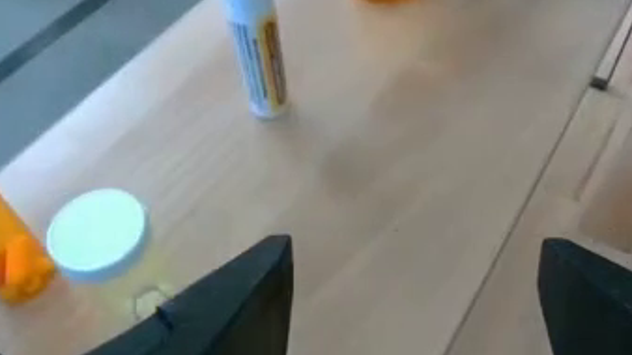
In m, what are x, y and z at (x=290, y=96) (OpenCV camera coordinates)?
(-0.011, -0.038, 0.280)

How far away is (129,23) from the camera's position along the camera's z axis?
6.033ft

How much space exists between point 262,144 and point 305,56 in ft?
0.19

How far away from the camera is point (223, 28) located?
31.2 centimetres

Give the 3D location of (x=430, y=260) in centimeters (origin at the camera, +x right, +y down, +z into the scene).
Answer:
(4.3, 3.1, 22.4)

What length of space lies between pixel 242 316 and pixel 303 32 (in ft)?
0.81

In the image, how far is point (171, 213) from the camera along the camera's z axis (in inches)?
9.71

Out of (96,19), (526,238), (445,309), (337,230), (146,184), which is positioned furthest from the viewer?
(96,19)

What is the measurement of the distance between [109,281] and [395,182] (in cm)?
11.9

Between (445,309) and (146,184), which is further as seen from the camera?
(146,184)

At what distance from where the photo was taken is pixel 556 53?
0.28 m

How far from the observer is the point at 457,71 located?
0.28 metres

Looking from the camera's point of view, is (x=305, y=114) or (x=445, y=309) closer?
(x=445, y=309)

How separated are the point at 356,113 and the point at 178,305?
0.659 ft

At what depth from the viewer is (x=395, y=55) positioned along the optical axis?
11.40 inches

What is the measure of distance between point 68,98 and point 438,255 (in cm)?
162.7

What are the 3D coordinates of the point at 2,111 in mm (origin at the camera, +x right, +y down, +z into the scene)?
(-819, -176, 1665)

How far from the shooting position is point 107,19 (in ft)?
6.10

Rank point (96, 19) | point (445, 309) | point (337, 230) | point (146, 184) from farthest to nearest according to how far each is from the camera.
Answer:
point (96, 19)
point (146, 184)
point (337, 230)
point (445, 309)

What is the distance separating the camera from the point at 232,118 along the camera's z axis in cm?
27.4

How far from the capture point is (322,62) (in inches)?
11.45

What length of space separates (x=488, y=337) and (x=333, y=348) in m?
0.18

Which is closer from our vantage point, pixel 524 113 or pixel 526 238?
pixel 524 113
